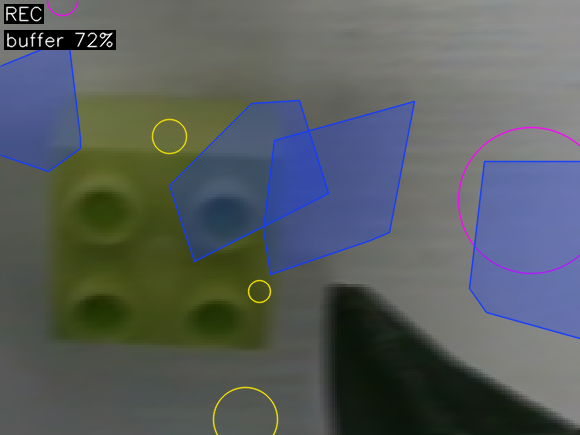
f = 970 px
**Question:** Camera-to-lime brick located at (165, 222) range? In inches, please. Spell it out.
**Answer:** Five inches.

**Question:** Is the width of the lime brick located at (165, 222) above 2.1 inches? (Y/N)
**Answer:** N.

